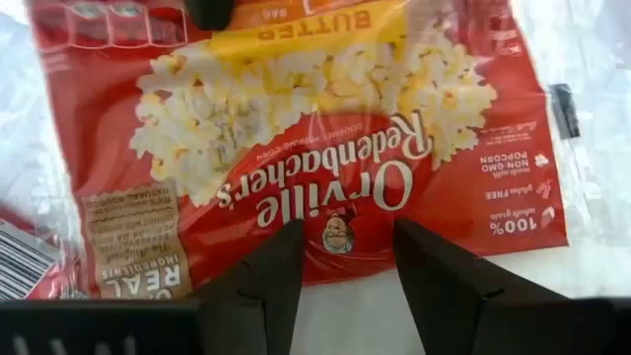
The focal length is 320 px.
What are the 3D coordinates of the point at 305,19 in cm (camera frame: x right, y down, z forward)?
(-0.5, -5.9, 11.6)

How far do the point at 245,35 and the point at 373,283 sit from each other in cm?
10.2

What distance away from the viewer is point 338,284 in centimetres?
11.9

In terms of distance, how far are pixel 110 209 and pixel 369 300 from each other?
0.095m

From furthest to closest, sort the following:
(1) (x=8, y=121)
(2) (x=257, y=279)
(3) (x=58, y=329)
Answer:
(1) (x=8, y=121), (2) (x=257, y=279), (3) (x=58, y=329)

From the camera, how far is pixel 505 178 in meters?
0.118

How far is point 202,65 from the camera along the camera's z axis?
111mm

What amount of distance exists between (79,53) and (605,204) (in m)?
0.209

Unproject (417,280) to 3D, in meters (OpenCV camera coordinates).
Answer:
(0.026, 0.026, 0.084)

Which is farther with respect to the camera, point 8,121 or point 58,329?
point 8,121

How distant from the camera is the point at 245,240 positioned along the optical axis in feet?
0.357

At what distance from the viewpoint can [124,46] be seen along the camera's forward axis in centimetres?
10.9

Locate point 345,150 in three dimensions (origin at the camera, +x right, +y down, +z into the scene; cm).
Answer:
(1.0, -1.1, 11.3)

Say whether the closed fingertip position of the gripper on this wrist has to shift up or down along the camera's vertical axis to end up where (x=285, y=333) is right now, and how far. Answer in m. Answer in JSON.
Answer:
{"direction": "down", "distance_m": 0.021}

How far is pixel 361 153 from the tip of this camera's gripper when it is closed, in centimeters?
2.9

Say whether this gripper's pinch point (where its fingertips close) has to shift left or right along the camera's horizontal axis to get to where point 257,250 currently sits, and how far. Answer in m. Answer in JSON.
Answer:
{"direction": "left", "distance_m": 0.025}

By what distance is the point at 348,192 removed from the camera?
11.2 centimetres

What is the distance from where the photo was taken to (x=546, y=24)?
157 millimetres

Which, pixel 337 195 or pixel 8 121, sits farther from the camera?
pixel 8 121

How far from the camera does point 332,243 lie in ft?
0.371

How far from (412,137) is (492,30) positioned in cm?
5.3

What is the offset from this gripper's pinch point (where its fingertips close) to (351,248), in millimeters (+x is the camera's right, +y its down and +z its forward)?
(2, 5, 4)

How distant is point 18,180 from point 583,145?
0.773ft

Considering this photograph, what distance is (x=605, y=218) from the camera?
0.131m

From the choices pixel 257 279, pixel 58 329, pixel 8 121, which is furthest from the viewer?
pixel 8 121

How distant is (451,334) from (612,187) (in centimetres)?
12.2
